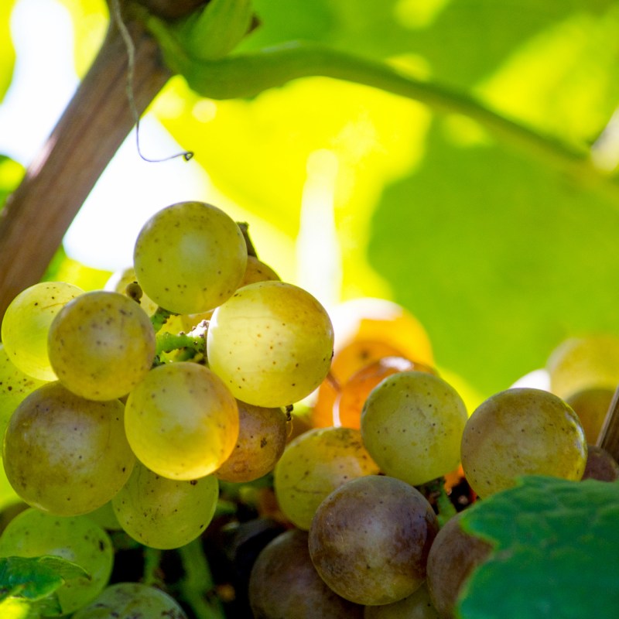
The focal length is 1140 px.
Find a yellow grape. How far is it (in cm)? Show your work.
Location: (270, 343)
Edges: (208, 329), (330, 357)
Span in pixels = √((330 - 208)² + (357 - 329)²) = 125 px
Physical span ≈ 1.6 cm
Distance = focal length × physical span / span in pixels = 1140 × 1.6 / 125 = 14.6 cm
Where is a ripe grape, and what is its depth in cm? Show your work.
Location: (372, 538)
Edges: (346, 597), (400, 480)
Span in pixels = √((400 - 346)² + (597 - 480)²) = 129 px
Physical span ≈ 1.6 cm
Distance = focal length × physical span / span in pixels = 1140 × 1.6 / 129 = 14.1 cm
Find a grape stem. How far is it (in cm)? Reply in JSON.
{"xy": [180, 343], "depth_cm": 14.9}
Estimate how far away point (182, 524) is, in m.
0.149
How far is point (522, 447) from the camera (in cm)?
14.3
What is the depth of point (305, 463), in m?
0.164
